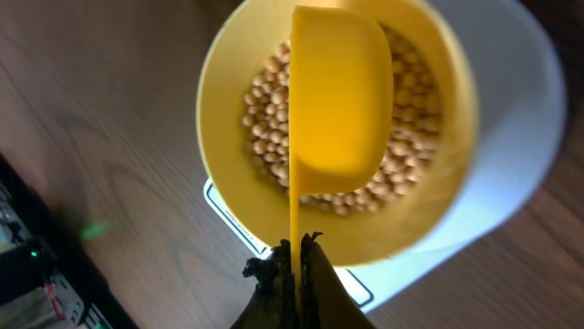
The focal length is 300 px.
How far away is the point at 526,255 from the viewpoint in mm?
165

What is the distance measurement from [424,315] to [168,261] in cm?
25.1

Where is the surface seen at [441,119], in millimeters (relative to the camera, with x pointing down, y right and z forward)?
(-19, 66, 127)

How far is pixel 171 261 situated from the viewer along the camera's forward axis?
31.5cm

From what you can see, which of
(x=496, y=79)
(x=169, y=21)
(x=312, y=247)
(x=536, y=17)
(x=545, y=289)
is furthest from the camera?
(x=169, y=21)

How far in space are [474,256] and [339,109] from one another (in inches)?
5.97

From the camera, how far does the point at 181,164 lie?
0.276 m

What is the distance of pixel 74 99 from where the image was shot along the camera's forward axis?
1.096 feet

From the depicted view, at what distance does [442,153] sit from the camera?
0.129 metres

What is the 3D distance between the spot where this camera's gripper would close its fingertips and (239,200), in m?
0.065

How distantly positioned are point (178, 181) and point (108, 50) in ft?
0.487

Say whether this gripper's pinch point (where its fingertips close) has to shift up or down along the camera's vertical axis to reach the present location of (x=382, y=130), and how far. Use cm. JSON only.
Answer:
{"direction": "up", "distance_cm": 4.5}

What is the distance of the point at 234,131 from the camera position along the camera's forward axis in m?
0.159

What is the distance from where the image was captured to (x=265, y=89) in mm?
156

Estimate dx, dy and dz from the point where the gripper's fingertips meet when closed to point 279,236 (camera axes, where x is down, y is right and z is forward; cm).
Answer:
(0.2, -0.5, 5.5)

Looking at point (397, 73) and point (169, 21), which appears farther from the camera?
point (169, 21)

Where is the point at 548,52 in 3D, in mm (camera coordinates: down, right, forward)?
(-45, 106, 120)

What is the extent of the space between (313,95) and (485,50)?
88 mm

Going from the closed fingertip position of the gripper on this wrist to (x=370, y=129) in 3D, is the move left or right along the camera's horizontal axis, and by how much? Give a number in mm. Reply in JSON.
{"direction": "right", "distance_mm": 25}

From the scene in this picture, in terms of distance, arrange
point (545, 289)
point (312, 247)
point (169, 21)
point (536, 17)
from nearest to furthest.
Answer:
point (312, 247)
point (536, 17)
point (545, 289)
point (169, 21)

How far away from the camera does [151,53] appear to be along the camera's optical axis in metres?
0.265

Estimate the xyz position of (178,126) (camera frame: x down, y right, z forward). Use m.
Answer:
(-0.033, -0.100, 0.267)

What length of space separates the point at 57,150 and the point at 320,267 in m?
0.434

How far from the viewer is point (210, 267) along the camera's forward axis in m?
0.287

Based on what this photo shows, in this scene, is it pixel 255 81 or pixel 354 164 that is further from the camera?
pixel 255 81

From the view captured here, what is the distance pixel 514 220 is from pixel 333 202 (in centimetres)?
10.3

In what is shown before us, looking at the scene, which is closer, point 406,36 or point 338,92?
point 338,92
